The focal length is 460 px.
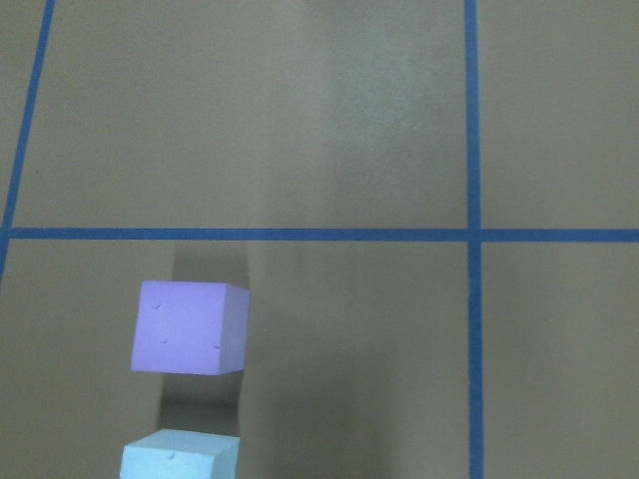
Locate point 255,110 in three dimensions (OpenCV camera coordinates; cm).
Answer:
(-5.6, -11.1, 40.2)

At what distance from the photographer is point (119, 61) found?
1.411ft

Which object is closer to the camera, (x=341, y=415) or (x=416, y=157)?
(x=341, y=415)

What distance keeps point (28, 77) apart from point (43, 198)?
126mm

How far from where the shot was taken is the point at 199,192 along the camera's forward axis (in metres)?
0.39

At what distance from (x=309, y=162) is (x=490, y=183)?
0.15 m

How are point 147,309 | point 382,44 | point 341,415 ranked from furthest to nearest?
point 382,44 → point 341,415 → point 147,309

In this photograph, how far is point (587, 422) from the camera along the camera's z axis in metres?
0.32

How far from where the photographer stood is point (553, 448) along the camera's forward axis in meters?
0.32

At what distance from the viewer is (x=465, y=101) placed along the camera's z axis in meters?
0.38

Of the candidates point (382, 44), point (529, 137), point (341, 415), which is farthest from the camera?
point (382, 44)

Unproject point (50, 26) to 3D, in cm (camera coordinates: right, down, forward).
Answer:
(-26.4, -20.7, 44.9)

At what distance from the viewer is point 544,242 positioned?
350 mm

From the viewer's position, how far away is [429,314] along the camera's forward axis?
35.0 cm

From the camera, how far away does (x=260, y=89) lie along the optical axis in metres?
0.41

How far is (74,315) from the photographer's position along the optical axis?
1.268ft

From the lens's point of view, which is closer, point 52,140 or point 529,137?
point 529,137

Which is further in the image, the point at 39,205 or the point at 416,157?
the point at 39,205

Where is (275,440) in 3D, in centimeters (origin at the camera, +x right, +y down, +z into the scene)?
(-3.4, 15.3, 34.7)

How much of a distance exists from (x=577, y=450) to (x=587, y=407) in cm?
3.0

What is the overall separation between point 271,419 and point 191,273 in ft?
0.43

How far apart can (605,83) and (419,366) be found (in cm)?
27.0

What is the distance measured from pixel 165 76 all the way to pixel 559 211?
356 millimetres
